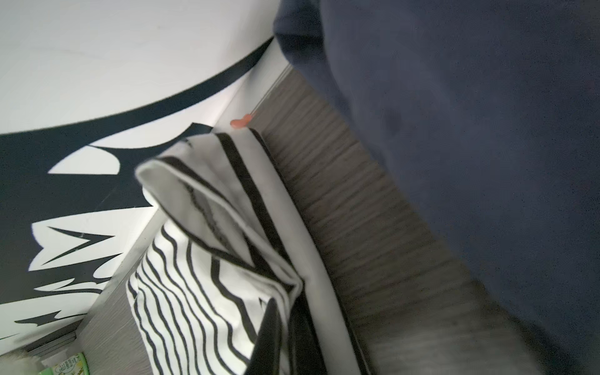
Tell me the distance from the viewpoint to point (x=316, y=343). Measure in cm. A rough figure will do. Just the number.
8
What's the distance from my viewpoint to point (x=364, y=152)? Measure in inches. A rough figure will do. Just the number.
4
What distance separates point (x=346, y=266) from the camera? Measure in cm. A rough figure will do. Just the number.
10
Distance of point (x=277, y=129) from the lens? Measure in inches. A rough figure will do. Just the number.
5
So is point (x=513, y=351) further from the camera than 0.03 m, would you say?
yes
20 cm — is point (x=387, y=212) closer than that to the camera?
yes
